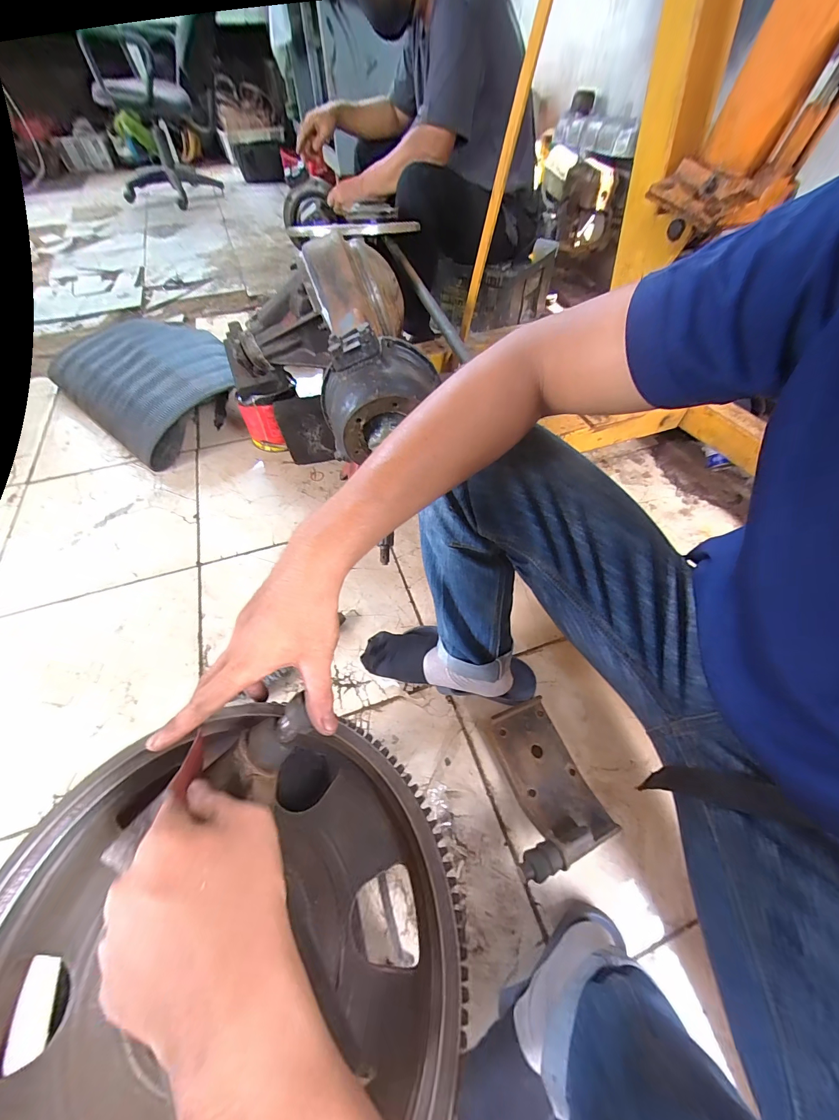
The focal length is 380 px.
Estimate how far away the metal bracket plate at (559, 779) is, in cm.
56.7
